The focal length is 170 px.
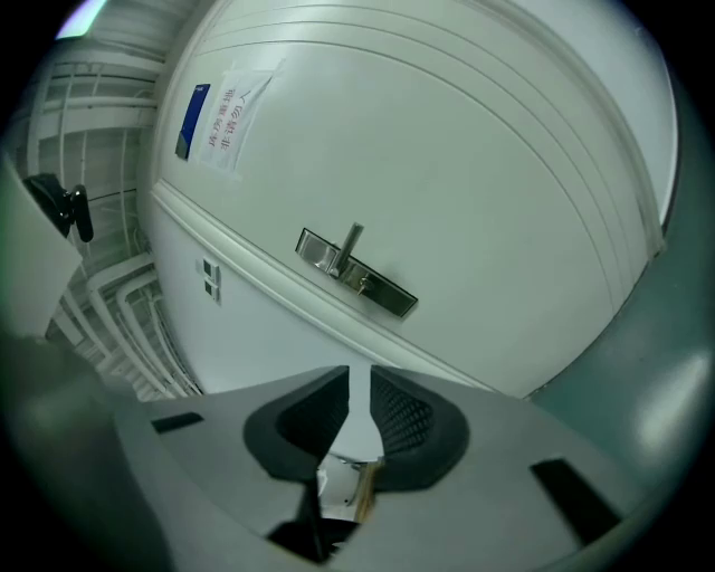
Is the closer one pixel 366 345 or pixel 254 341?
pixel 366 345

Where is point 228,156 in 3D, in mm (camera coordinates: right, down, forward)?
(-362, -354, 330)

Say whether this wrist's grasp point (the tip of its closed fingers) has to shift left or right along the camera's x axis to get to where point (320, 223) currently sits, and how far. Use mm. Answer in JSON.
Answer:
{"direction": "left", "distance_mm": 83}

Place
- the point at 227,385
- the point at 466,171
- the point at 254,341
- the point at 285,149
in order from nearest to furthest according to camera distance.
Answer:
the point at 466,171 < the point at 285,149 < the point at 254,341 < the point at 227,385

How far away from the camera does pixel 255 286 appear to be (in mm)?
508

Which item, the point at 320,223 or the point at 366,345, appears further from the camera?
the point at 366,345

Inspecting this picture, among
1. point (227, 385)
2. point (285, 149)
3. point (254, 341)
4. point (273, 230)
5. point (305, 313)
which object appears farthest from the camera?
point (227, 385)

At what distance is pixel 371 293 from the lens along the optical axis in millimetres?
410

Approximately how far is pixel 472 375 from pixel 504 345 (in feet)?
0.52

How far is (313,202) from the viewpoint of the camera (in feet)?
1.15

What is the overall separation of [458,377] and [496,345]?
16.9 cm

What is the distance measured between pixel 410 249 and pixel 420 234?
4.0cm

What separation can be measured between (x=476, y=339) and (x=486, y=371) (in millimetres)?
181

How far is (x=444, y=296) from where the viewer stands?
1.256 feet

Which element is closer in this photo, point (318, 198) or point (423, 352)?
point (318, 198)

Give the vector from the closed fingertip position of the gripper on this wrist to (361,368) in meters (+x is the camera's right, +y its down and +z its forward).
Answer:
(0.015, 0.242, 0.453)

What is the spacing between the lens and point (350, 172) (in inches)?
12.14

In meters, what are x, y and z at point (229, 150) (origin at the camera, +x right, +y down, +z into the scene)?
(-0.356, -0.369, 0.320)

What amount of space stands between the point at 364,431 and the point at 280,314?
941 mm

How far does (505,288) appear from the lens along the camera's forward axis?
0.34 metres

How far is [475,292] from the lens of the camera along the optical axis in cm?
35.9

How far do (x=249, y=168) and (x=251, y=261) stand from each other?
0.858 ft

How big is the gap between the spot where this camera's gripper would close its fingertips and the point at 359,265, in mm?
296

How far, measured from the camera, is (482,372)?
0.47 meters

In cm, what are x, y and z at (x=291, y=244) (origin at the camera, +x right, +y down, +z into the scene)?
(-17.5, -10.4, 40.9)

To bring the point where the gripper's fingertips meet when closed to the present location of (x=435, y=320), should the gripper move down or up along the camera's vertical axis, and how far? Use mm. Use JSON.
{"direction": "down", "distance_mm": 40}

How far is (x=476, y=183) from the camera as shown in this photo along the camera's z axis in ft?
0.86
